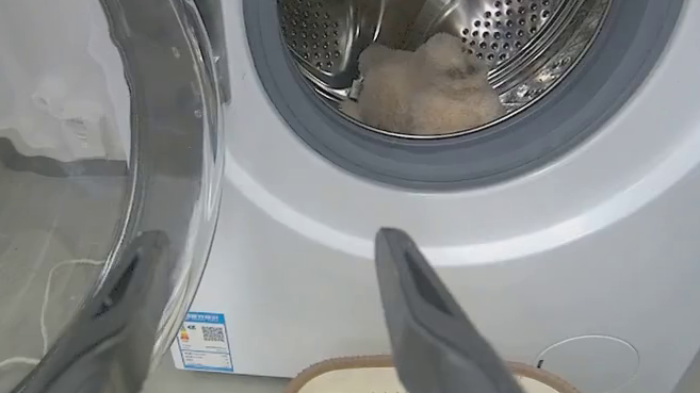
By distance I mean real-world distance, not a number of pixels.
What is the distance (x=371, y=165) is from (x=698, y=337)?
1.327ft

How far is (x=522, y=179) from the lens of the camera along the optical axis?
0.511 meters

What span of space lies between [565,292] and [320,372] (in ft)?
0.869

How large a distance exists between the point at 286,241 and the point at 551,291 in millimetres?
278

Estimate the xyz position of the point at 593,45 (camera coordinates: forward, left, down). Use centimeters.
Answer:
(49.0, -21.1, -13.1)

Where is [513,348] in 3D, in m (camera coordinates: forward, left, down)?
(0.595, -0.185, 0.173)

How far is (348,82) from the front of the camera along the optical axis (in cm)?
77.6

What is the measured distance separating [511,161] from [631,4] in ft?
0.495

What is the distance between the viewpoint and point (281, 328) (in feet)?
1.950

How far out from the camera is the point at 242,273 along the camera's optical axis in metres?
0.556

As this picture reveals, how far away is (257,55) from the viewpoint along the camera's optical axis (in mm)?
461

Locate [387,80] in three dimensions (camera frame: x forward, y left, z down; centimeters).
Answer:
(70.7, -4.8, -15.1)

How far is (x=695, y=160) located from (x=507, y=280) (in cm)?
19.0

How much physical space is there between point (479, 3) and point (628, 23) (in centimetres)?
33.2

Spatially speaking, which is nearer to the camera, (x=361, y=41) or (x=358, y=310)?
(x=358, y=310)

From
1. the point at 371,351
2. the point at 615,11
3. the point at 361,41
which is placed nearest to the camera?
the point at 615,11

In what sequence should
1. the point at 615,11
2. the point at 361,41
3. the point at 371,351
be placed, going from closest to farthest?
the point at 615,11 < the point at 371,351 < the point at 361,41

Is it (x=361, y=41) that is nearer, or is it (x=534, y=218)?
(x=534, y=218)

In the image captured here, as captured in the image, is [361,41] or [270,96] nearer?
[270,96]

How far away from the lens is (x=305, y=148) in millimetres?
502

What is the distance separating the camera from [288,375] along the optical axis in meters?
0.636

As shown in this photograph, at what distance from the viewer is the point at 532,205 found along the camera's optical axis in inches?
20.52

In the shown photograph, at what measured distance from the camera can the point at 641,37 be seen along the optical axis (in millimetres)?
446
